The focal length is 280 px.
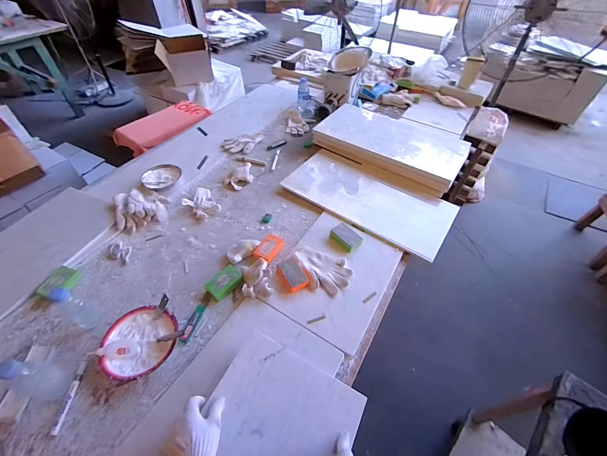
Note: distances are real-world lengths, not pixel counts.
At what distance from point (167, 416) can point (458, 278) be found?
173.9cm

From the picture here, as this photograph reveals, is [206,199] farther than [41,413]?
Yes

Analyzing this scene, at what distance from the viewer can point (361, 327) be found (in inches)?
29.80

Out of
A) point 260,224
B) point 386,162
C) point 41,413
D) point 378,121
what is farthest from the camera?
point 378,121

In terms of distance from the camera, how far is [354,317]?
772 millimetres

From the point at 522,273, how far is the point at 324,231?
5.011 feet

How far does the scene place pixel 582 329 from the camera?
148.0cm

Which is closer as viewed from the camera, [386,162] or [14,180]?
[386,162]

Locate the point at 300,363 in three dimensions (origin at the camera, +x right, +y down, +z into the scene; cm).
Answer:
(-0.7, 31.7, 66.1)

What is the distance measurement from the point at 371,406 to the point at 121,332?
117.2 centimetres

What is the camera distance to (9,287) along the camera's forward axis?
830 mm

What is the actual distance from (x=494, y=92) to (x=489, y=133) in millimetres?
358

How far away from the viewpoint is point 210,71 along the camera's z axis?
7.849ft

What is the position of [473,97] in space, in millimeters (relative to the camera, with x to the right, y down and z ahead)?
(1002, -770, 1669)

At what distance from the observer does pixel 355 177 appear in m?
1.168

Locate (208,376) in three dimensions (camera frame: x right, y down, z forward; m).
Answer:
(-0.227, 0.356, 0.677)

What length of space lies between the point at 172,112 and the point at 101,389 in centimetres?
175.1

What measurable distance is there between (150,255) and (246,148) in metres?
0.636

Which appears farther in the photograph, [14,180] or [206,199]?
[14,180]

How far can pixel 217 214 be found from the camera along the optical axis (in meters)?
1.032

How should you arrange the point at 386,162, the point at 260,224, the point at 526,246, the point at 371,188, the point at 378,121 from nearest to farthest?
1. the point at 260,224
2. the point at 371,188
3. the point at 386,162
4. the point at 378,121
5. the point at 526,246

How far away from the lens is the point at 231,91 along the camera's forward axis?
2.624 m

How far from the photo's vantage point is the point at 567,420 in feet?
2.202
